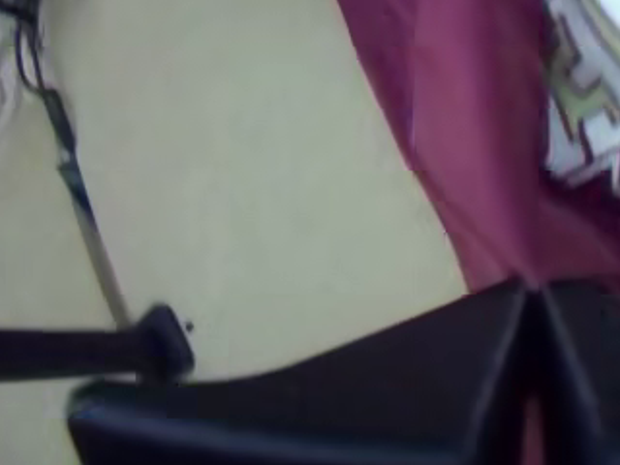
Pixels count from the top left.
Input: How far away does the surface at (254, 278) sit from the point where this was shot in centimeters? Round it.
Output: 38 centimetres.
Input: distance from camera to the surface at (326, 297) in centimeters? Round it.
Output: 35 centimetres.
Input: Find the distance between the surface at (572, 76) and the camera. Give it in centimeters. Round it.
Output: 26 centimetres.
